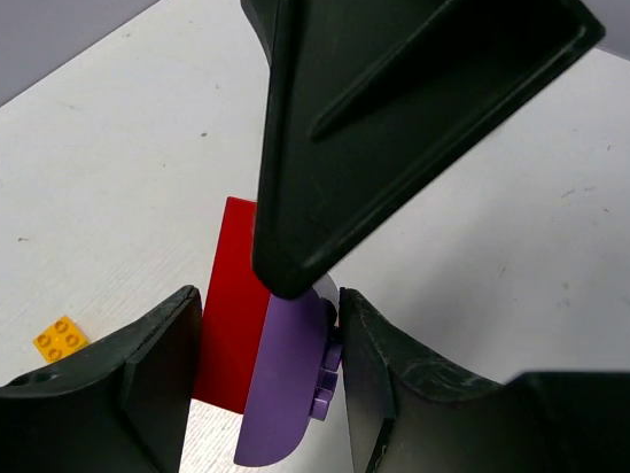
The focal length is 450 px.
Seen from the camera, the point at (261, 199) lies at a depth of 95 mm.
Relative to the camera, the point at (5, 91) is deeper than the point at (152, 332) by 392 mm.
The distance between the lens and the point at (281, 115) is 95 mm.
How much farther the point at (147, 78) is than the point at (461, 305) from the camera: 133 mm.
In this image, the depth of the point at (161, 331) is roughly 101 mm.
